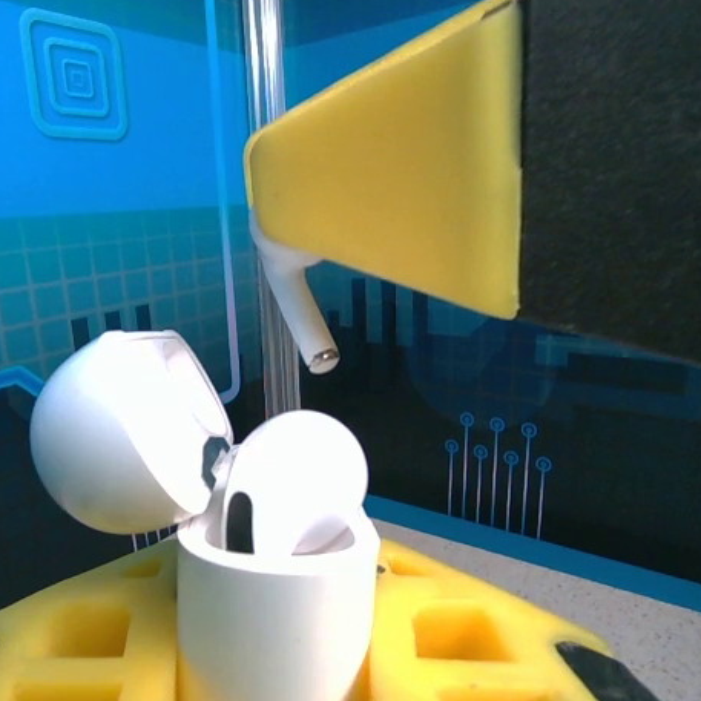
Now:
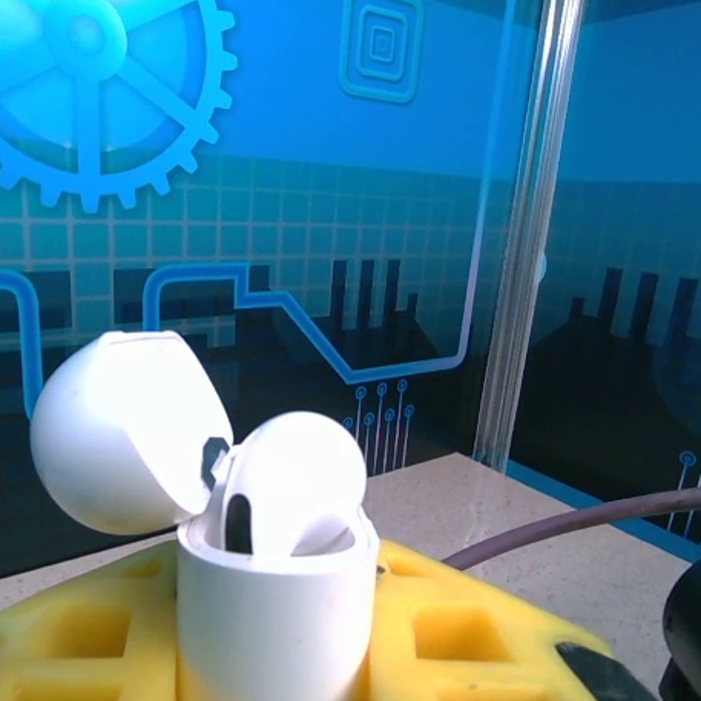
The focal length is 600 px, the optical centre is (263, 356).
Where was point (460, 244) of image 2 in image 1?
[211, 276]
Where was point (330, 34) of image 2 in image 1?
[11, 72]
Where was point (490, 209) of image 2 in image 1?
[234, 235]
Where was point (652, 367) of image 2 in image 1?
[407, 366]
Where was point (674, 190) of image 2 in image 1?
hidden
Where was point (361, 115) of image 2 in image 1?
[69, 158]
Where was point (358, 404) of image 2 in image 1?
hidden
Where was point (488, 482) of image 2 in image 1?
hidden
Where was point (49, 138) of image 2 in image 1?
out of view
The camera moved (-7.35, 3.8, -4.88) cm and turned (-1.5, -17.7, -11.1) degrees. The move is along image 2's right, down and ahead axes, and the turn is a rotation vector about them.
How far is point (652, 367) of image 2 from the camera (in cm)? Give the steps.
In image 1: (407, 366)
Lens distortion: small
With the camera's turn undone = (407, 366) rotated by (1.5, 17.7, 11.1) degrees = (621, 401)
Disparity in y = 401 - 367 = 34 px
Pixels from centre = 401 - 356 = 45 px
Depth = (focal length · move down - pixels from centre · move ahead) / disparity = (600 · 3.8 - 45 · (-4.88)) / 34 = (2280 - (-219.6)) / 34 = 2499.6 / 34 = 73.5 cm
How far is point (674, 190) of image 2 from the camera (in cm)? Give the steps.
In image 1: hidden, so can't triangulate
Depth ≈ 68.9 cm
